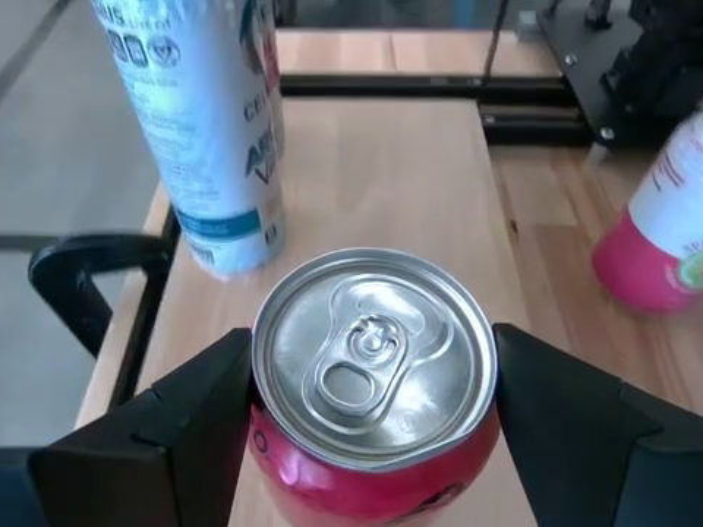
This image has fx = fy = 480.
The camera sees the low flat light-wood shelf plank at (434, 174) at a depth of 12.3 inches.
From the viewpoint of this photo, the point at (182, 385) is 2.9 inches away.
In camera coordinates, the point at (421, 135) has a depth of 13.2 inches.
The distance of the low flat light-wood shelf plank at (434, 174) from the point at (113, 91) is about 77.4 inches.
The point at (456, 485) has a depth from the camera of 3.9 inches.
The point at (248, 267) lies at roughly 10.2 inches from the camera.
The distance from the camera to the point at (113, 91) comes out to 73.6 inches.
